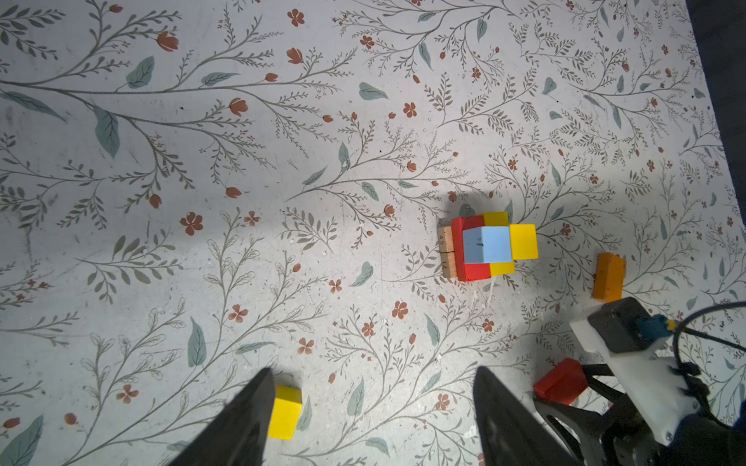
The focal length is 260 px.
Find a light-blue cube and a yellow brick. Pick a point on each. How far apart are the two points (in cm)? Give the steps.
Light-blue cube: at (485, 240), depth ≈ 22.8 cm
Yellow brick: at (524, 245), depth ≈ 23.9 cm
Difference in the image plane ≈ 4.0 cm
Depth difference = 23.9 - 22.8 = 1.1 cm
Straight-line distance = √(difference in the image plane² + depth difference²) = √(4.0² + 1.1²) = 4.1 cm
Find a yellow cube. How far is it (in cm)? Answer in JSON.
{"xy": [288, 397], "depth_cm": 20.6}
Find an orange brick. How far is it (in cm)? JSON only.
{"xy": [612, 266], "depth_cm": 33.2}
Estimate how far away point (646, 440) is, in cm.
19.9
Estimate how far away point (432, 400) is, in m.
0.259
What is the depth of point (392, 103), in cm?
28.4
